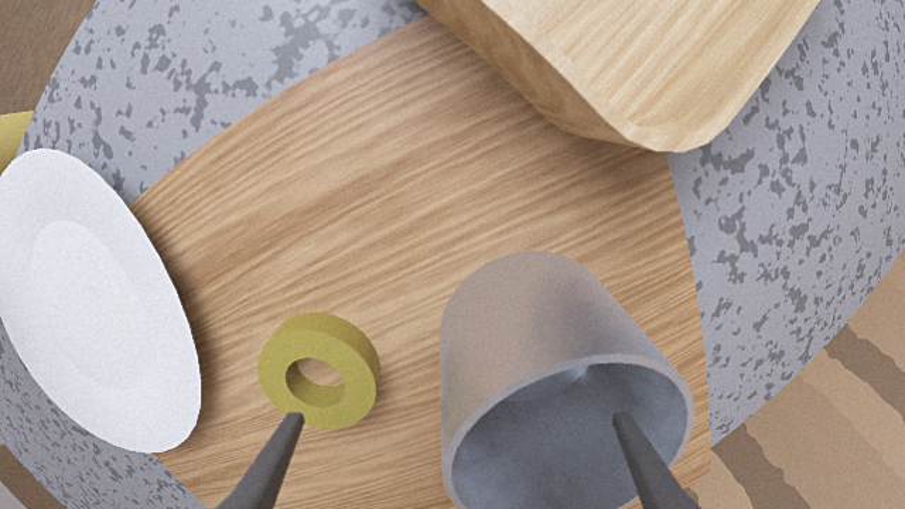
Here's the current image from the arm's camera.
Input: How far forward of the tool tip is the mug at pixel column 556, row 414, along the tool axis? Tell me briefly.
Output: Looks like 7.2 centimeters.
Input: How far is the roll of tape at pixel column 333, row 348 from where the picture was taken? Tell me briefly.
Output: The camera is 18.4 centimeters from the roll of tape at pixel column 333, row 348.
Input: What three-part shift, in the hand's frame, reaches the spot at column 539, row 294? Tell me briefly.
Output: Shift 3.0 centimeters right, 1.9 centimeters up and 4.7 centimeters forward.
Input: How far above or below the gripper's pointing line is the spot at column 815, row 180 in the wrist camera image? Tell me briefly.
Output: That's 6.3 centimeters up, gripper frame.
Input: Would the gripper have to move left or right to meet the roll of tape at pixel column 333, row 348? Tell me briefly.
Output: It's left for the roll of tape at pixel column 333, row 348.
